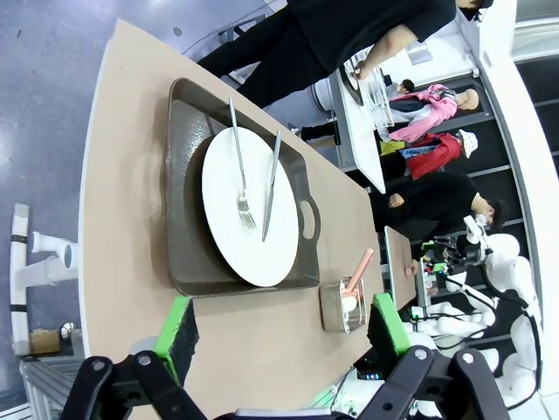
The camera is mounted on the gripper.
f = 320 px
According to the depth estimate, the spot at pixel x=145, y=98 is 14.3 in from the camera.
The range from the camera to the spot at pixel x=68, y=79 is 36.8 in.
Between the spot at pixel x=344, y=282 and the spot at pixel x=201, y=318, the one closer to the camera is the spot at pixel x=201, y=318.
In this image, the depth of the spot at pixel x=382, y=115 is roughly 65.9 in.
